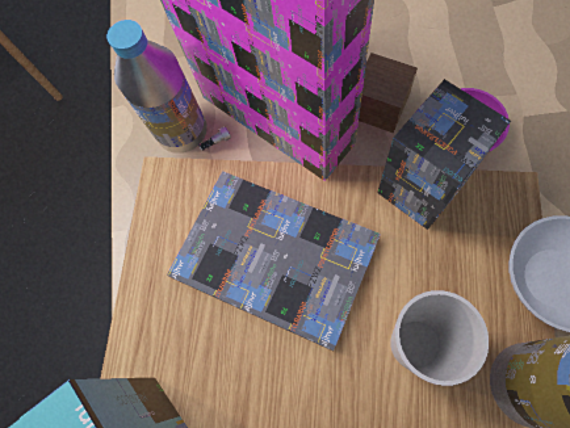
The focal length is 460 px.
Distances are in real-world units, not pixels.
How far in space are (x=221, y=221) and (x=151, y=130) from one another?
0.405 ft

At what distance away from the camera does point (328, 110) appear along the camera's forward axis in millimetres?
378

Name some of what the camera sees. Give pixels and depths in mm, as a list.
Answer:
- bottle (156, 88): 426 mm

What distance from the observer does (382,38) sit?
1.854 feet

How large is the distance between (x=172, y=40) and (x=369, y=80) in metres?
0.269

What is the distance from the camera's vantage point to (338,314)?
44.4 cm

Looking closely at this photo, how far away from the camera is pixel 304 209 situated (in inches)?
19.01

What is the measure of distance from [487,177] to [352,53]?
24.1 cm

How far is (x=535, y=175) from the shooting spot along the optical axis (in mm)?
489

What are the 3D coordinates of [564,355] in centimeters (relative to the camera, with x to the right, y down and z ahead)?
(19.1, 9.6, 30.4)

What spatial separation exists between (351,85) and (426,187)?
112 millimetres

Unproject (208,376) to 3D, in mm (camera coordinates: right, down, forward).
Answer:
(-75, 159, 450)

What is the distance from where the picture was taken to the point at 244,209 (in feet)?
1.603

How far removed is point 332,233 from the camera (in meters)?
0.472

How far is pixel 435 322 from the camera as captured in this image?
423 mm
